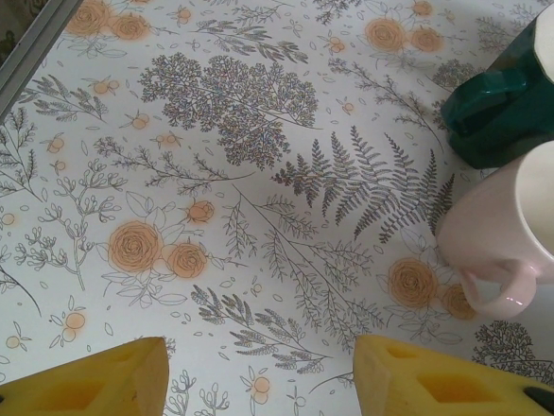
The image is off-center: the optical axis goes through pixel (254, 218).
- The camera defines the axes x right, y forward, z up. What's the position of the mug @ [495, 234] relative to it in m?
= (0.141, 0.214, -0.009)
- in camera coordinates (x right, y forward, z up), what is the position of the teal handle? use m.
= (0.145, 0.226, 0.080)
